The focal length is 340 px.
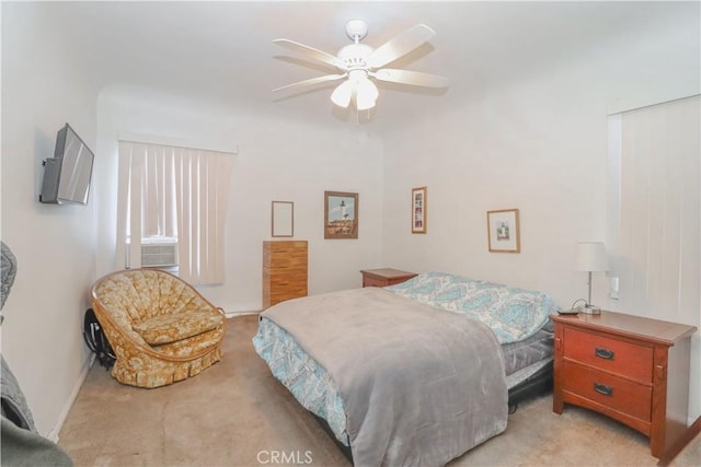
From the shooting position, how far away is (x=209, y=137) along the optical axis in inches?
162

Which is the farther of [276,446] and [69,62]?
[69,62]

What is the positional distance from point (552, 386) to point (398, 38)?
2.61m

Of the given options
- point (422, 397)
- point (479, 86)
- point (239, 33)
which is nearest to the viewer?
point (422, 397)

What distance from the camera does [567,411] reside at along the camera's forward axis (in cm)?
227

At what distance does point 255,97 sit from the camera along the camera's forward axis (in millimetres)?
3627

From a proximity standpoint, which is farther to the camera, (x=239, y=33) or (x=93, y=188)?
(x=93, y=188)

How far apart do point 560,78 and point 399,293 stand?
234 centimetres

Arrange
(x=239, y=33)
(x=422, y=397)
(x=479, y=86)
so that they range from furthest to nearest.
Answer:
(x=479, y=86), (x=239, y=33), (x=422, y=397)

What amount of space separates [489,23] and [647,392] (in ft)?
7.87

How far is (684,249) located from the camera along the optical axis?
2.19 meters

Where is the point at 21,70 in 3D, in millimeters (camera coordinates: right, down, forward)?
(-1552, -770, 1607)

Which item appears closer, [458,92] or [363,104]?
[363,104]

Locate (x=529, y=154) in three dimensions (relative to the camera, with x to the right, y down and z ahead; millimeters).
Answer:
(1646, -725, 3133)

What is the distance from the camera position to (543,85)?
299cm

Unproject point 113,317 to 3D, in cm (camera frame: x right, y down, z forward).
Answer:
(-174, 62, 250)

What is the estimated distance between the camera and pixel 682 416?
6.60ft

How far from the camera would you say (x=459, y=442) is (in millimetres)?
1799

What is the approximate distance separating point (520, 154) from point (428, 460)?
2.70m

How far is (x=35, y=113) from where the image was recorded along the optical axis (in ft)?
5.82

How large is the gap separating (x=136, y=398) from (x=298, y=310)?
1.25m

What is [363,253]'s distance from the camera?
5.16m

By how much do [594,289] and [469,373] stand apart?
1.49 m
